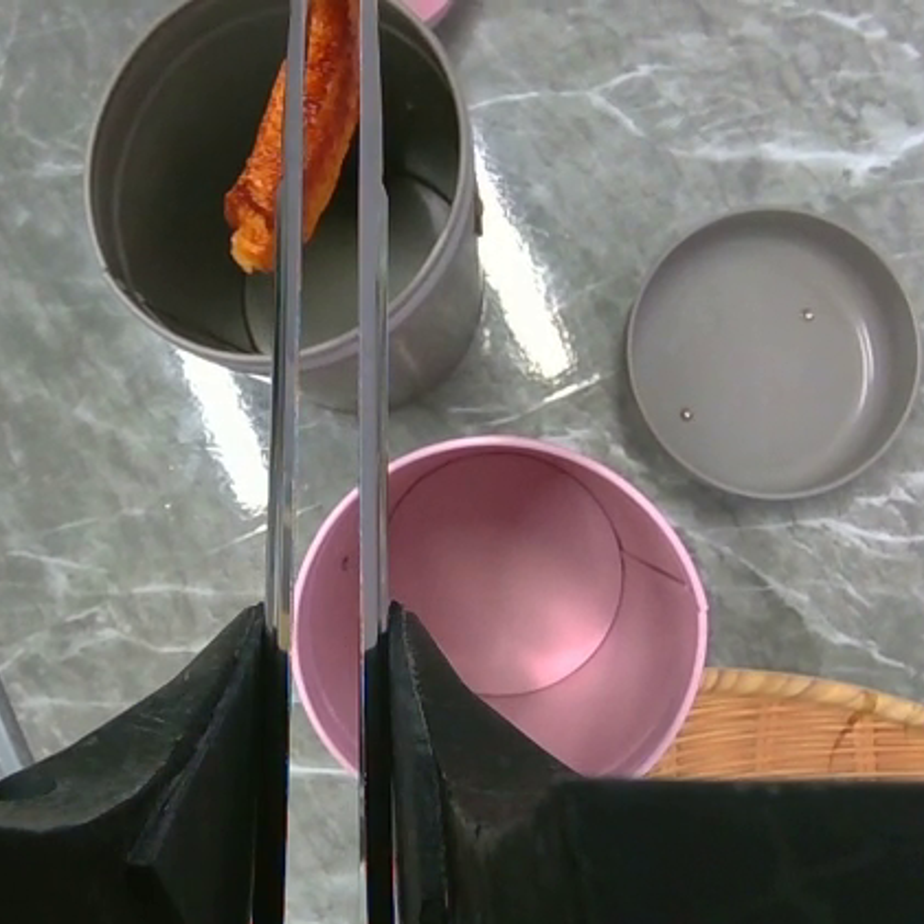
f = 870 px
my fingertips and the orange woven tray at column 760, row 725: how far apart? Round it. Say it as you would aloud. twenty-five centimetres
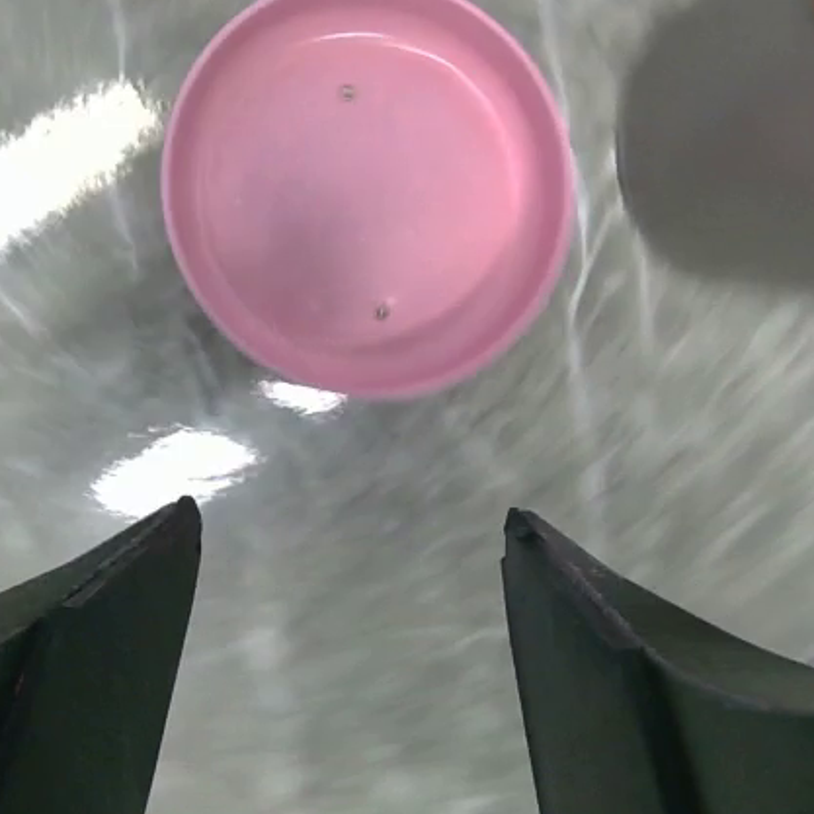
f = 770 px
my fingertips and the shallow pink dish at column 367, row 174: how far apart? Round it. Say it as you would aloud. twelve centimetres
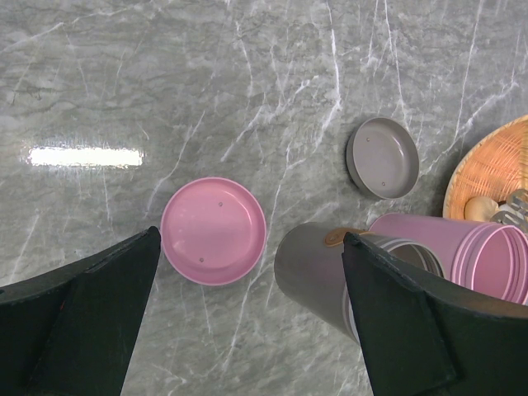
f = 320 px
my fingertips and the pink lid at column 213, row 220: how far apart? Round it. Say it as you would aloud. twenty-one centimetres
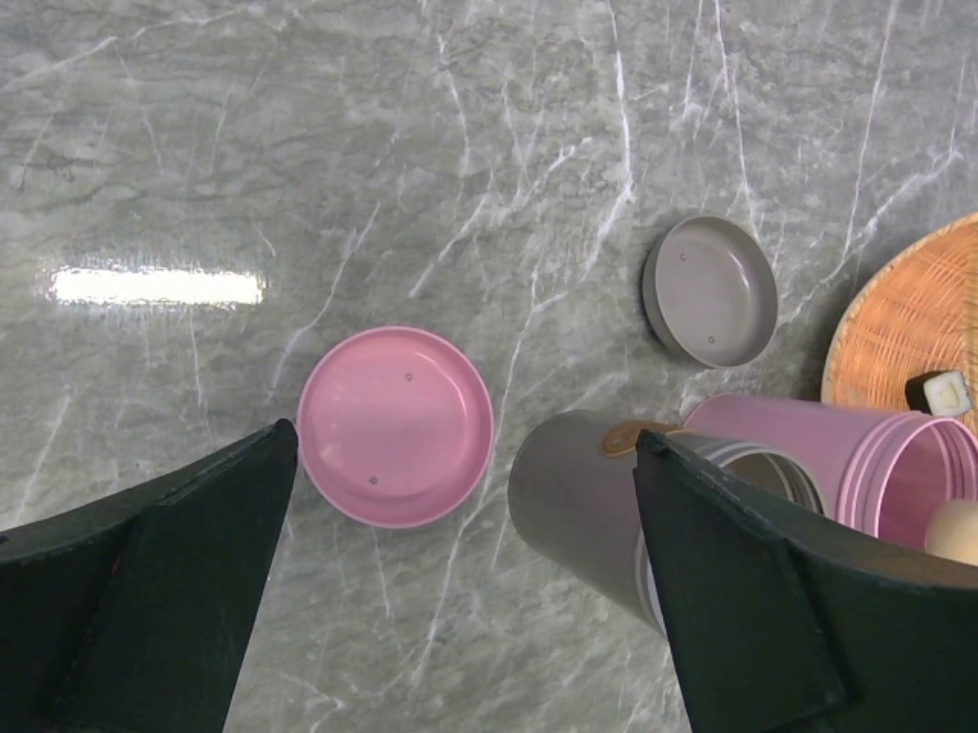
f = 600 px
my fingertips and the pink lid: how far apart? Round it. Say it as you would aloud. twenty-one centimetres
